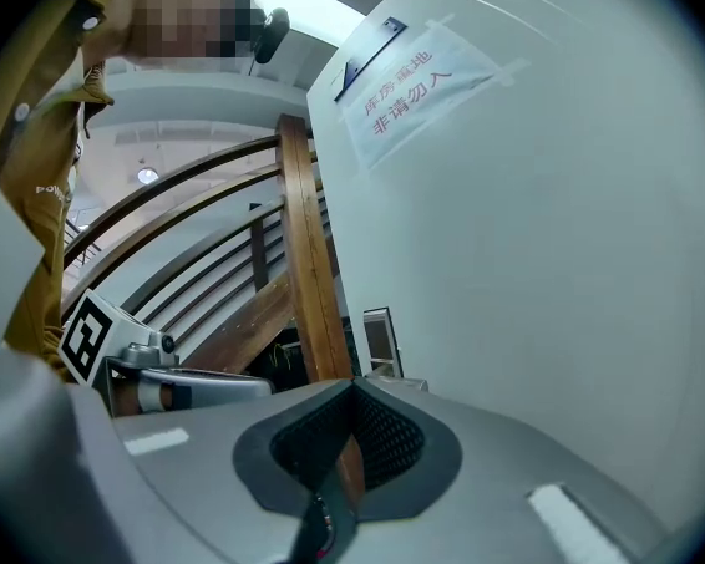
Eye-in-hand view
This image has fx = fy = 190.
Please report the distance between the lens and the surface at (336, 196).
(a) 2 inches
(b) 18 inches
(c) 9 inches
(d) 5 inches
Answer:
(b) 18 inches
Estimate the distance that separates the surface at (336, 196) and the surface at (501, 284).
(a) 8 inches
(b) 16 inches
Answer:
(b) 16 inches
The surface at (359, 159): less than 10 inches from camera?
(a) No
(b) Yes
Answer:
(a) No
